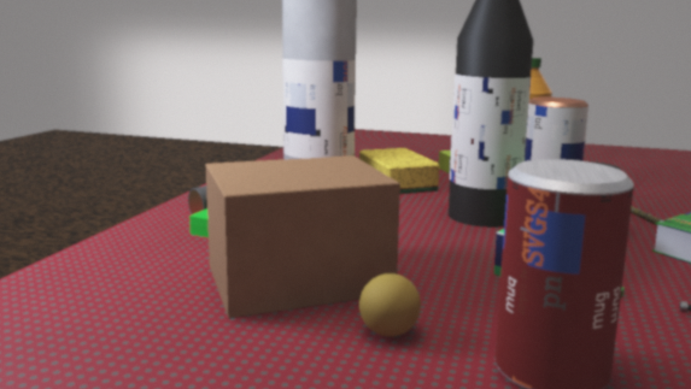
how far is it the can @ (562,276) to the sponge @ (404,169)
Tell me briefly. I get 42.9 centimetres.
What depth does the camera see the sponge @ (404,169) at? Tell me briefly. Roughly 74.2 centimetres.
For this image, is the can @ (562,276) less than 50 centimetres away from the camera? Yes
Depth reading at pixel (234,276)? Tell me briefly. 42.9 centimetres or so.
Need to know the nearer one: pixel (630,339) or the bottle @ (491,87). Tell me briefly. That would be pixel (630,339).
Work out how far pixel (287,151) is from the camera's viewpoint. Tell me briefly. 76.6 centimetres from the camera.
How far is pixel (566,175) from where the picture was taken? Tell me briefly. Looks like 32.8 centimetres.
